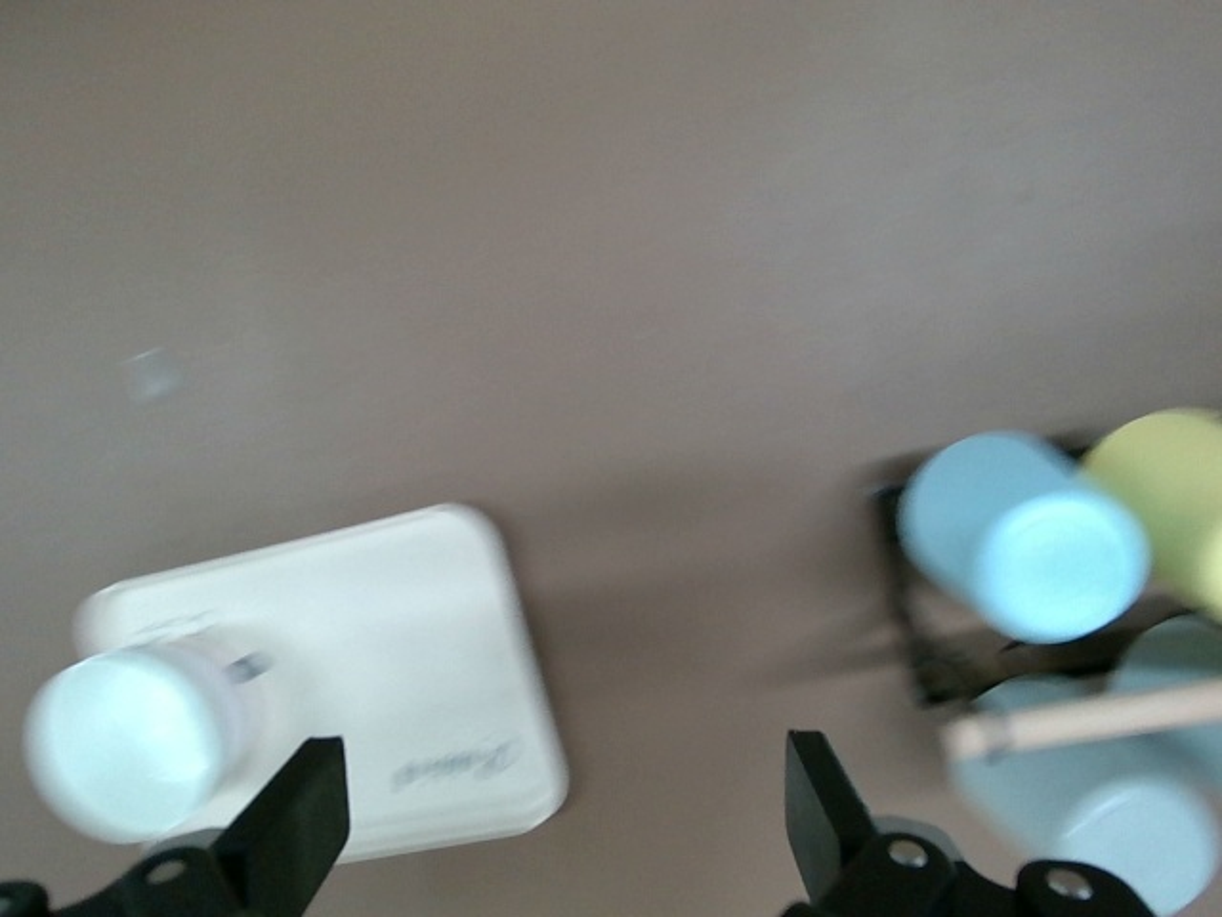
The range from the camera to the light blue cup seen at (1003, 524) is 27.4cm.
From the image, the width of the light blue cup seen at (1003, 524) is estimated at 6.4cm.
A straight line from the light blue cup seen at (1003, 524) to the yellow cup seen at (1159, 463) would be 8.7cm long.
